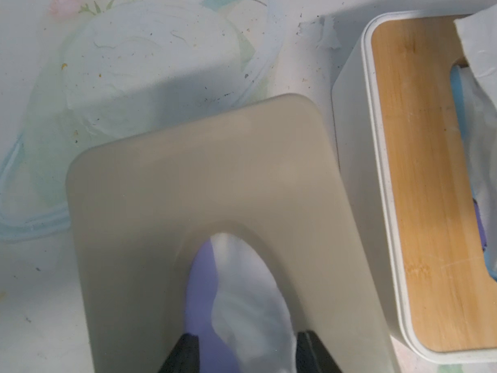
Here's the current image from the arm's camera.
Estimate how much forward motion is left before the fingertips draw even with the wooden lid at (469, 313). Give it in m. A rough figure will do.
0.03 m in the pointing direction.

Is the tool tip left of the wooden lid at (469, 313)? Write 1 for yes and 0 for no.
1

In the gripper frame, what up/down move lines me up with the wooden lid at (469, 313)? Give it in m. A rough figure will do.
Move the gripper 0.03 m down.

